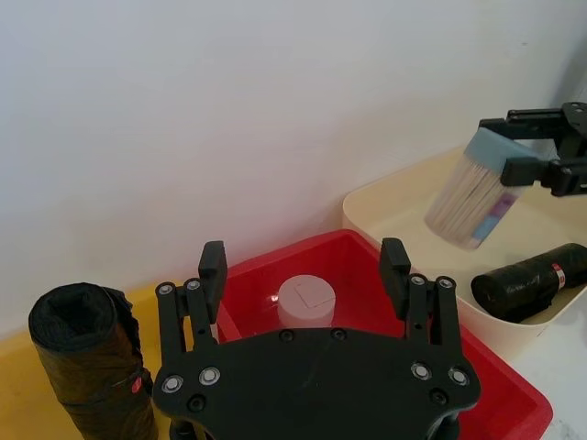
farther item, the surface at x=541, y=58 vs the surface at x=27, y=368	surface at x=541, y=58
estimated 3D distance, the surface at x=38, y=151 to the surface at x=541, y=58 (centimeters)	75.7
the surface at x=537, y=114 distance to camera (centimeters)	25.7
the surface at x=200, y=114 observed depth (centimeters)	29.1
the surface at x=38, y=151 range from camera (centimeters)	22.8
